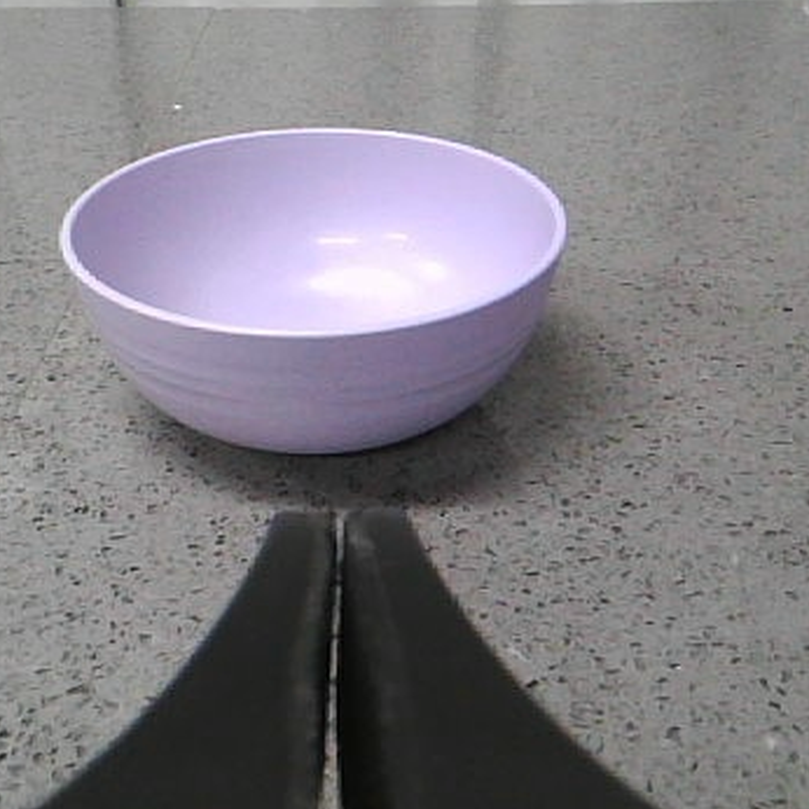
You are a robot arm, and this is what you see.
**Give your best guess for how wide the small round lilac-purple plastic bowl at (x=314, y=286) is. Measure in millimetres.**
114mm

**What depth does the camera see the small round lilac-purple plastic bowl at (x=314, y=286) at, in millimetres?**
366mm

